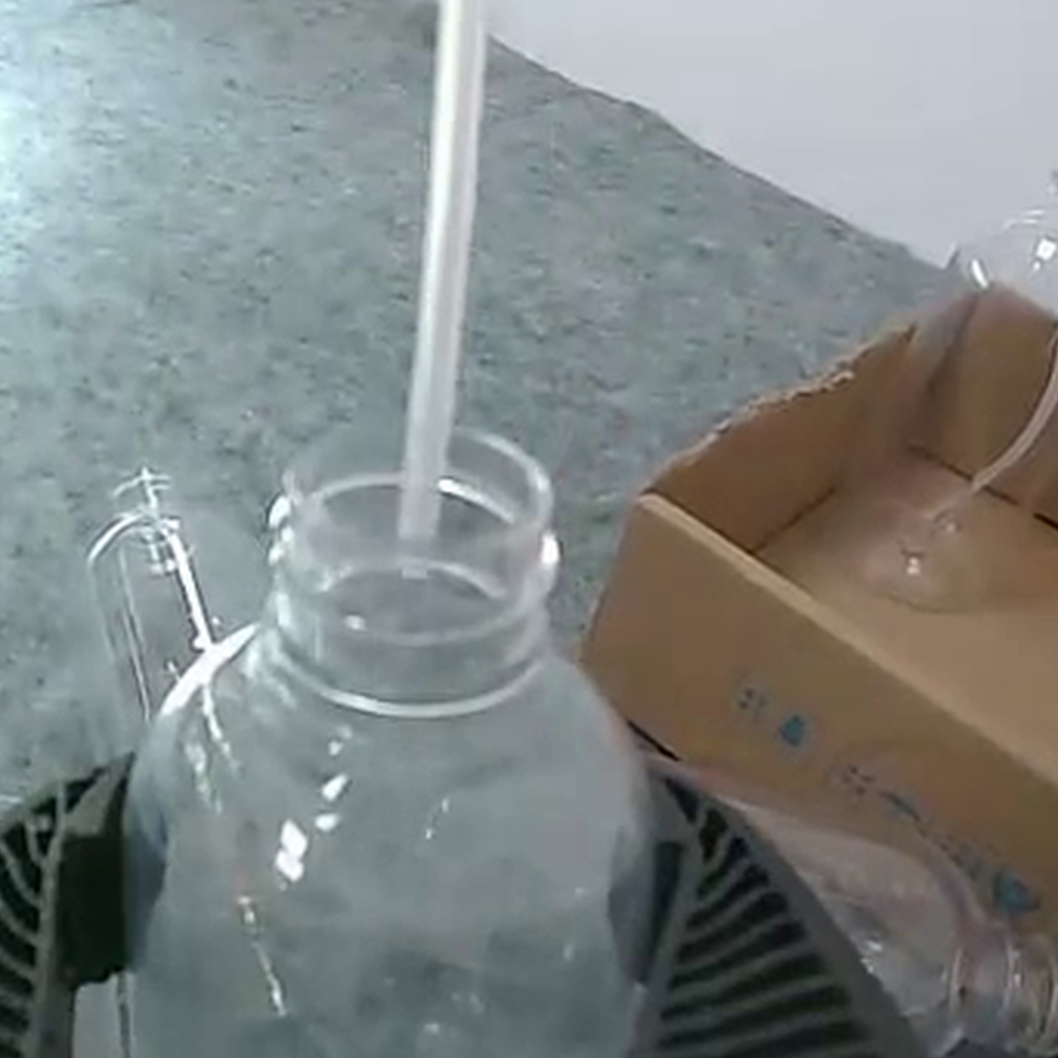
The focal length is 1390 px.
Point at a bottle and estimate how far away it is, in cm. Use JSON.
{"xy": [385, 824], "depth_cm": 10.8}
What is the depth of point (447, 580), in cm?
10.2
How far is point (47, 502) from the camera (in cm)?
32.9
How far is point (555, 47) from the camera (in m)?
0.563
